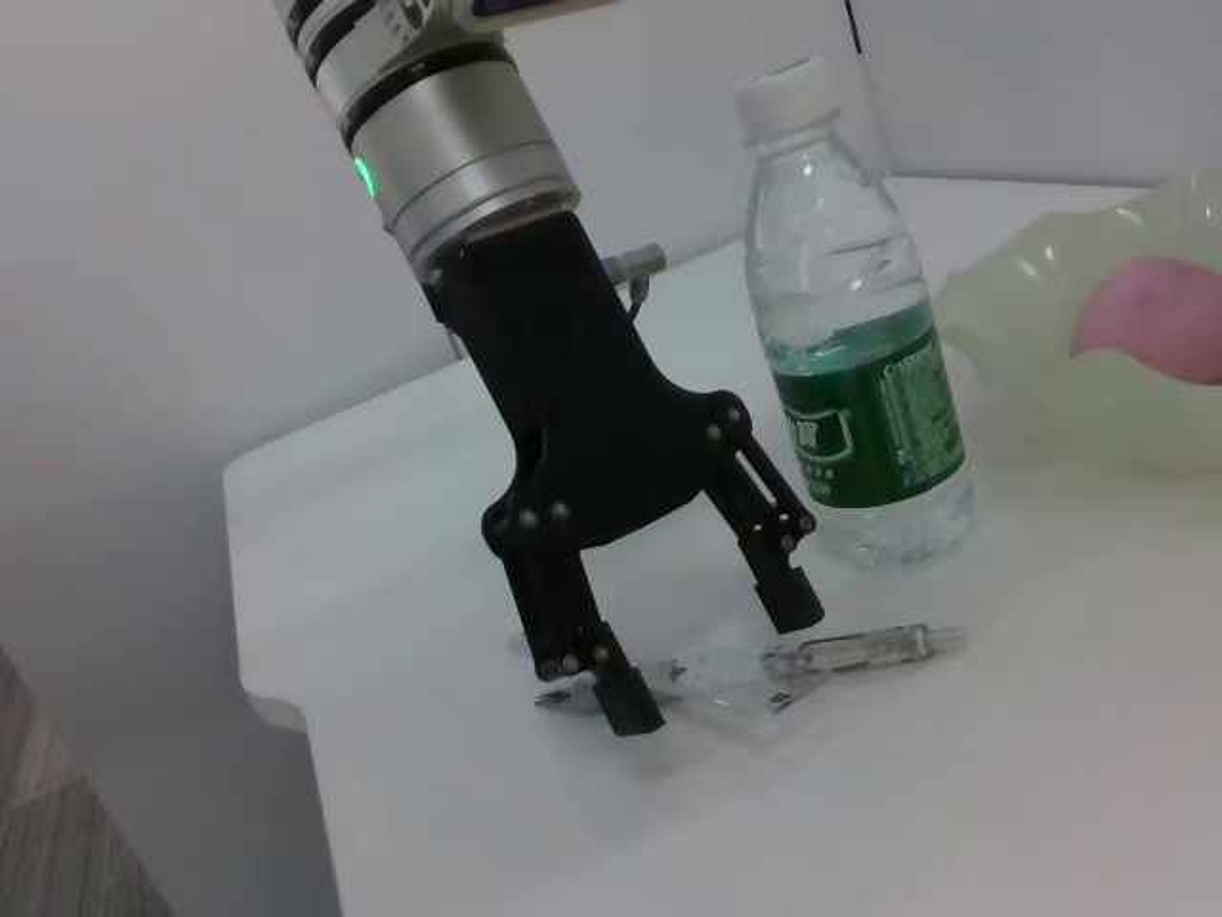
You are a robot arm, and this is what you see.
### How wide is the bottle at pixel (848, 365), so I know how far to open the claw in millimetres? Number only.
59

### distance from the bottle at pixel (848, 365) to the ruler at pixel (718, 682) in millimetres? Number only.
115

### How long is the bottle at pixel (848, 365) please in millimetres? Number only.
177

